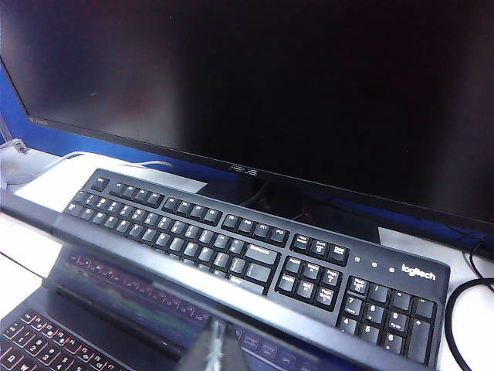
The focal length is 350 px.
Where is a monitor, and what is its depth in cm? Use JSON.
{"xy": [357, 100], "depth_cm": 24.4}
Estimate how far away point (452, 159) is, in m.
0.240
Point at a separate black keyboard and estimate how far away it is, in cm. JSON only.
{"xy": [380, 293], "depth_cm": 32.4}
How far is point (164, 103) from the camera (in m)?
0.329
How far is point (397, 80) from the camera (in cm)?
22.5
